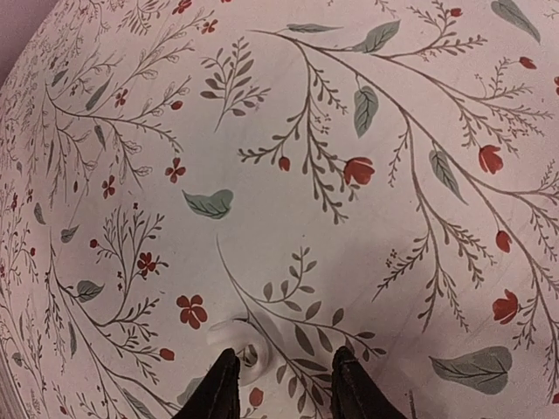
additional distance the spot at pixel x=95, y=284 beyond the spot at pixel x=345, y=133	37 millimetres
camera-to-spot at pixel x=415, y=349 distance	91 millimetres
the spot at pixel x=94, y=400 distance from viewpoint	140 millimetres
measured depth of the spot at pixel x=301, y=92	124 millimetres
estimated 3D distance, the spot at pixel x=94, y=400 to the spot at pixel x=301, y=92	220 millimetres
